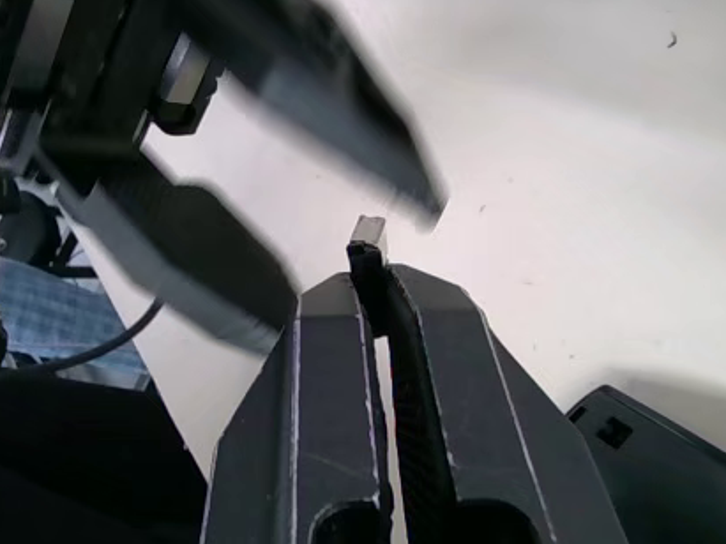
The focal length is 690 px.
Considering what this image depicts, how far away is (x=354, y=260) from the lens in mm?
96

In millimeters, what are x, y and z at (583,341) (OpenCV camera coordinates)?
(73, 23, 236)

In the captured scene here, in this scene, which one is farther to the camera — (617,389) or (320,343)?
(617,389)

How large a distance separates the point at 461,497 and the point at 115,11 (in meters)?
0.114

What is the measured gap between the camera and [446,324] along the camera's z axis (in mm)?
78

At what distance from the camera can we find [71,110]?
137mm

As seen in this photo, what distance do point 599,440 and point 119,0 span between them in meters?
0.167

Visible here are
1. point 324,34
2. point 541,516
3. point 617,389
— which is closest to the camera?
point 541,516

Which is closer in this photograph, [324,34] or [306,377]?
[306,377]

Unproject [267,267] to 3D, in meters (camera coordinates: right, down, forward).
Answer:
(-0.020, -0.001, 0.139)

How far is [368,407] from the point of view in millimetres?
67

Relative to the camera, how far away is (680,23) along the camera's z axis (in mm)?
252

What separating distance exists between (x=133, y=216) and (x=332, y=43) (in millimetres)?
51

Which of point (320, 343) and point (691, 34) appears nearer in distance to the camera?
point (320, 343)

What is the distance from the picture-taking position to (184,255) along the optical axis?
0.131 meters

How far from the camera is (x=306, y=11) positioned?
0.120 m

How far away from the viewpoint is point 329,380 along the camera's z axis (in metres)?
0.068

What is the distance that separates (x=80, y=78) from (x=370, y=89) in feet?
0.198

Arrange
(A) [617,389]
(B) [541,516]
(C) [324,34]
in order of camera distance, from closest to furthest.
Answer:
(B) [541,516] < (C) [324,34] < (A) [617,389]

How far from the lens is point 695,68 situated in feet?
0.796

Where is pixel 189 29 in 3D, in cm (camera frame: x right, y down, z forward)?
(-3.2, -4.5, 12.2)

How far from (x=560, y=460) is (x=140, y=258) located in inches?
3.63
